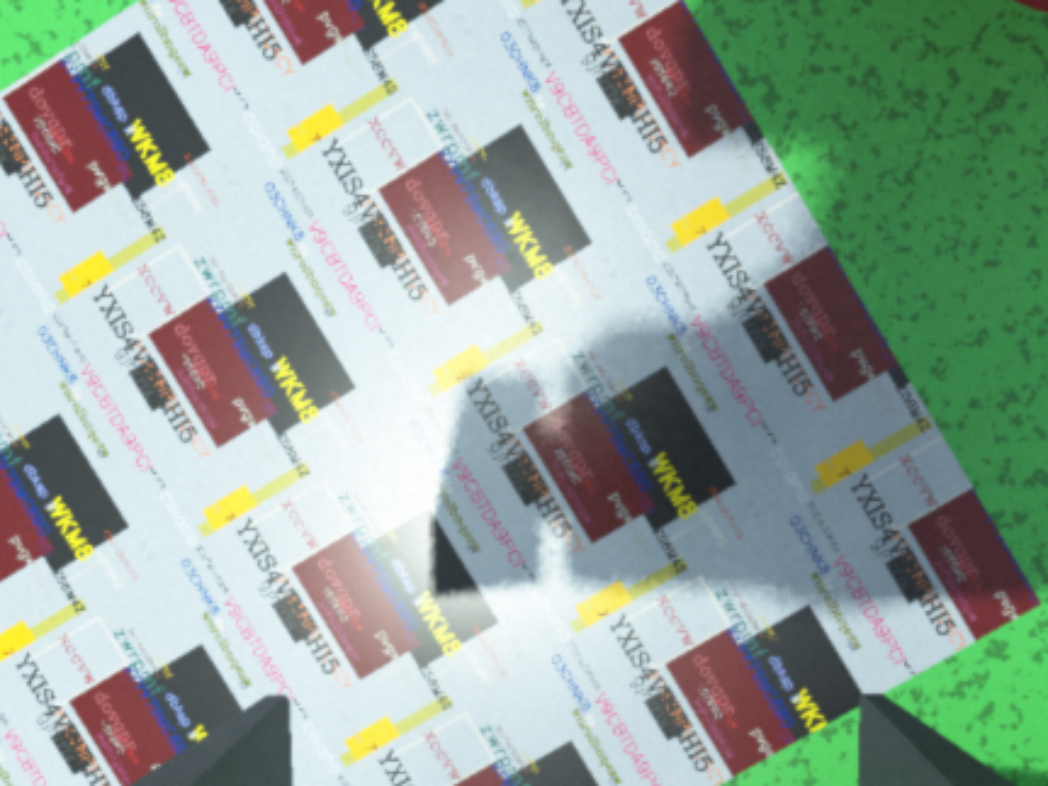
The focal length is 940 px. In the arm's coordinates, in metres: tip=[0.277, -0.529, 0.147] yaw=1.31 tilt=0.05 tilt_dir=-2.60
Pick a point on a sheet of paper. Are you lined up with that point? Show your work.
Sheet of paper: at (421, 407)
Spot straight below the gripper: (588, 612)
Error right in the image ≈ -0.036 m
Error up in the image ≈ 0.045 m
Image right, in the arm's axes = (cos(yaw), sin(yaw)) = (cos(1.31), sin(1.31)) = (0.258, 0.966)
Image up, in the arm's axes = (-sin(yaw), cos(yaw)) = (-0.966, 0.258)
Move = error right × image right + error up × image up = -0.036 × (0.258, 0.966) + 0.045 × (-0.966, 0.258) = (-0.053, -0.023) m
New position = tip + move = (0.277, -0.529) + (-0.053, -0.023) = (0.224, -0.552) m
Length of the move = √((-0.053)² + (-0.023)²) = 0.058 m
Lined up (within 0.02 m)? 0.058 ≥ 0.02, so no
